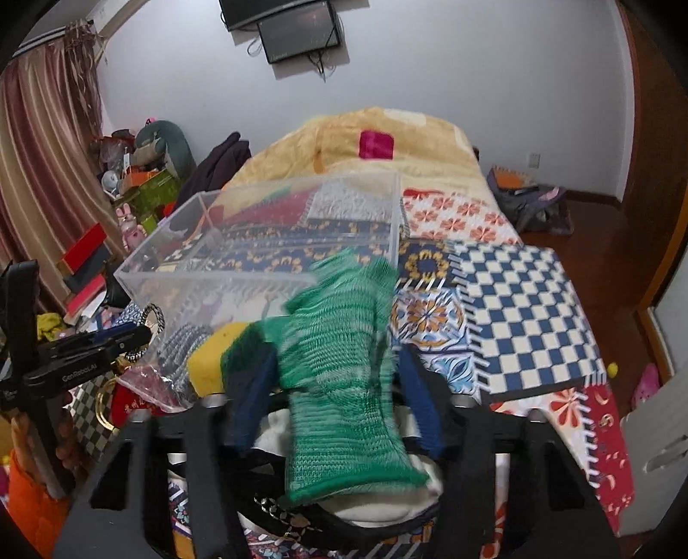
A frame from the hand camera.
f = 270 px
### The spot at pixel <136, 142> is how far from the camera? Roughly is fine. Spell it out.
one hundred thirty-one centimetres

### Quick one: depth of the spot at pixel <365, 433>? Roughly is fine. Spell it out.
nine centimetres

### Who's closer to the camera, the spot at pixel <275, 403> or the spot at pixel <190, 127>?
the spot at pixel <275, 403>

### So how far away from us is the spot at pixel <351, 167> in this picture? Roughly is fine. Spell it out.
fifty-five centimetres

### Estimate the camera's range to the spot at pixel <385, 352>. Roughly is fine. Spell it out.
eleven centimetres

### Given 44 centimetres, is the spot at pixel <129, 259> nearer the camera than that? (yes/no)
yes

